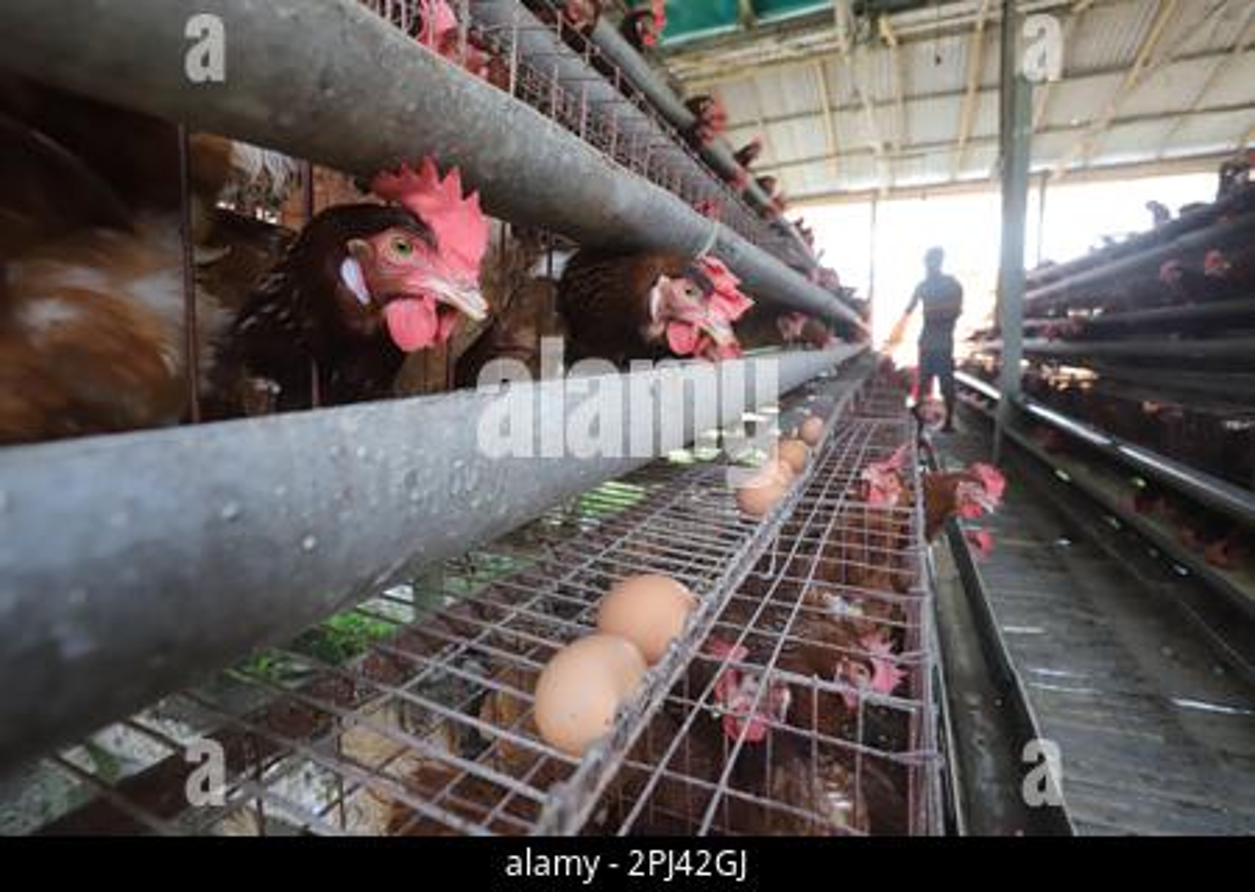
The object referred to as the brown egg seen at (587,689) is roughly 0.052 m long.
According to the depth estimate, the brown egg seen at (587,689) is 0.306 m from the camera.
